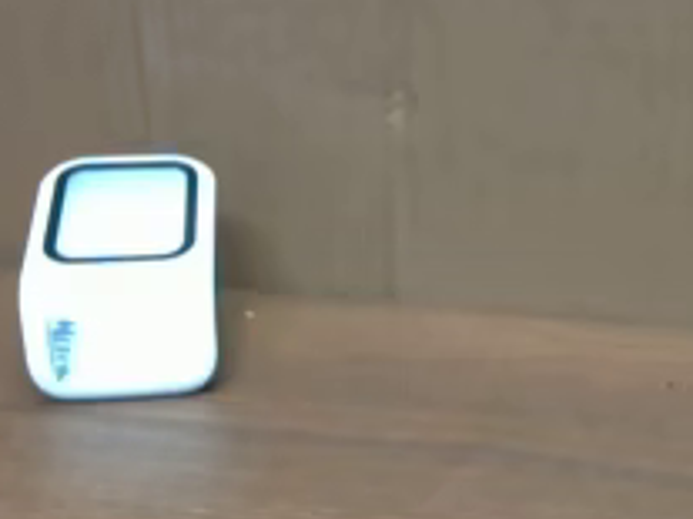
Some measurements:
the surface at 610,122 → the surface at 202,15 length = 235 millimeters
range to the surface at 45,413 = 543 millimeters
range to the surface at 614,369 = 560 millimeters
depth reading for the surface at 202,15 = 637 millimeters
distant one of the surface at 597,400, the surface at 309,8 = The surface at 309,8
the surface at 587,363 camera range = 570 millimeters
